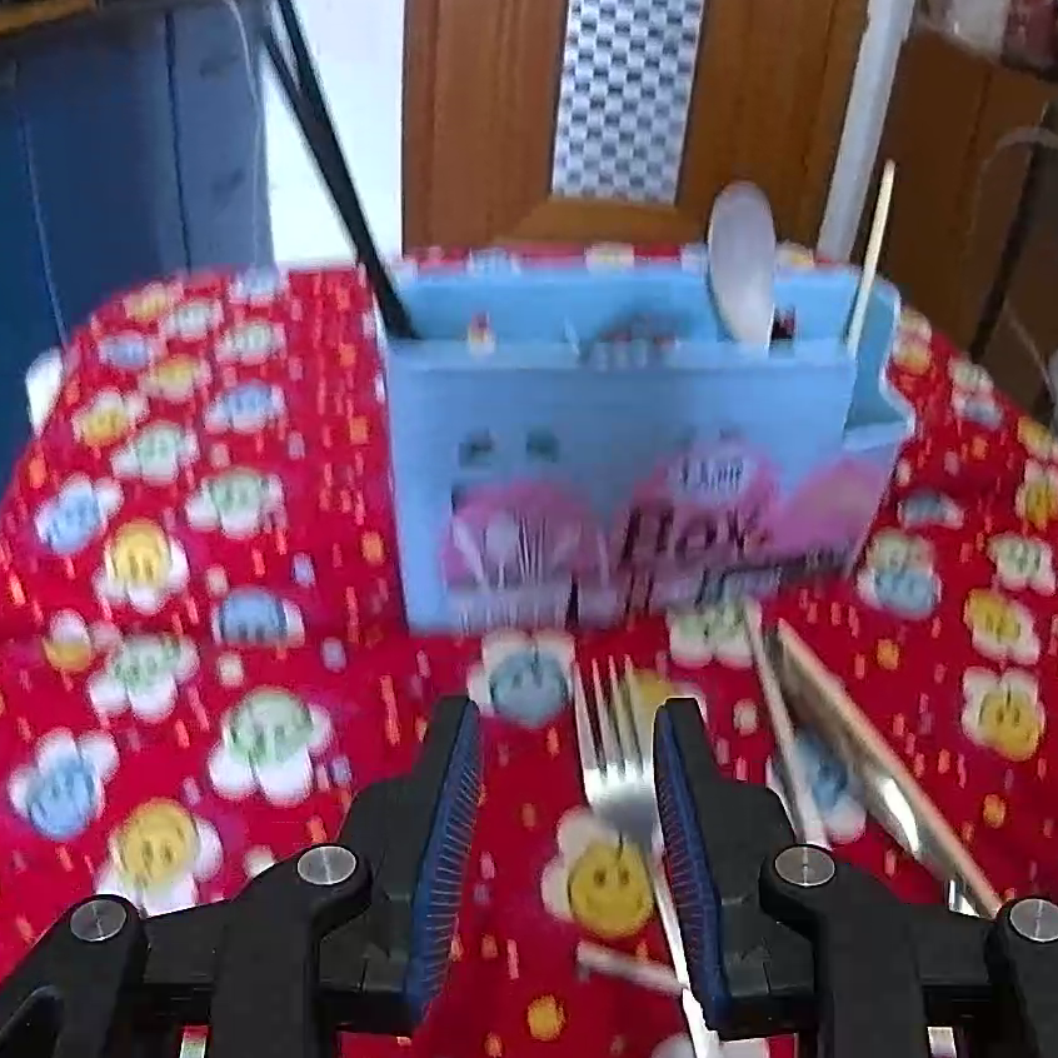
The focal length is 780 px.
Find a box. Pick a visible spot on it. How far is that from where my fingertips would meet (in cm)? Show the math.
Where the fingertips would meet: pixel (574, 720), depth ≈ 13.1 cm
Box: pixel (594, 460), depth ≈ 23.3 cm
Forward = object depth - fingertip depth = 23.3 - 13.1 = 10.2 cm
Right of the fingertips ≈ 0.6 cm
Down from the fingertips ≈ -5.2 cm
Total distance = √(forward² + right² + down²) = √(10.2² + 0.6² + (-5.2)²) = 11.5 cm
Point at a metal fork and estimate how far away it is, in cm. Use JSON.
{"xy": [615, 754], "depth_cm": 23.5}
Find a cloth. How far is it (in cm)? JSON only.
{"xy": [101, 732], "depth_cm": 21.4}
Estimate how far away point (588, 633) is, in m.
0.27
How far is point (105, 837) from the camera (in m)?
0.19
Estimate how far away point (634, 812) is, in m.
0.22
